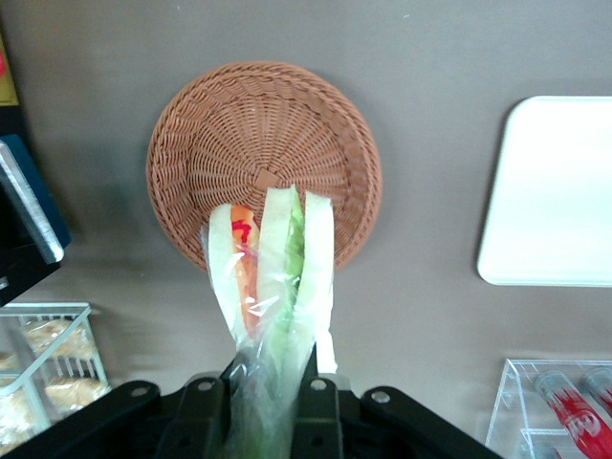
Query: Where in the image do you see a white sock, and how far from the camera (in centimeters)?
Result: not in this picture
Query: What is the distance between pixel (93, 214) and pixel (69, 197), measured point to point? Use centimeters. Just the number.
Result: 3.9
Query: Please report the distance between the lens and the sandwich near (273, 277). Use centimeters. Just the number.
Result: 14.0
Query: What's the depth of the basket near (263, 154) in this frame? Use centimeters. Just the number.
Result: 48.8
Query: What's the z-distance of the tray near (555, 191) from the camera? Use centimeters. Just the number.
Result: 50.1
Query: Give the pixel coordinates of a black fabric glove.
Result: black fabric glove not found
